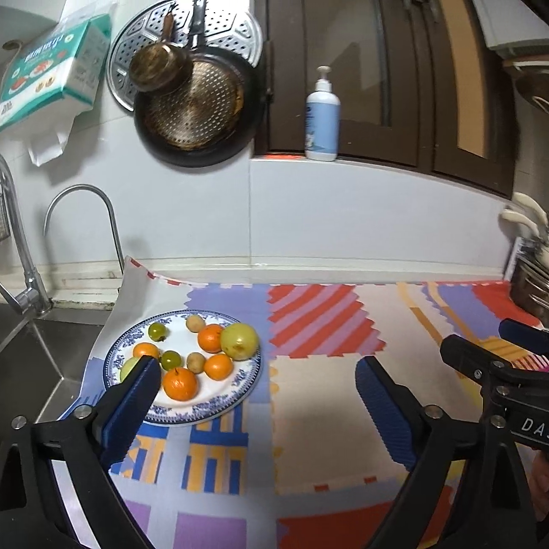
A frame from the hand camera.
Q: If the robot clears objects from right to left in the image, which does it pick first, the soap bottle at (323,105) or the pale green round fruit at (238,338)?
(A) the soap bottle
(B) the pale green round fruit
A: (A)
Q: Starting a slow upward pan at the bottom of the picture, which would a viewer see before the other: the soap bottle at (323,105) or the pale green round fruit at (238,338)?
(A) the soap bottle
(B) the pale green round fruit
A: (B)
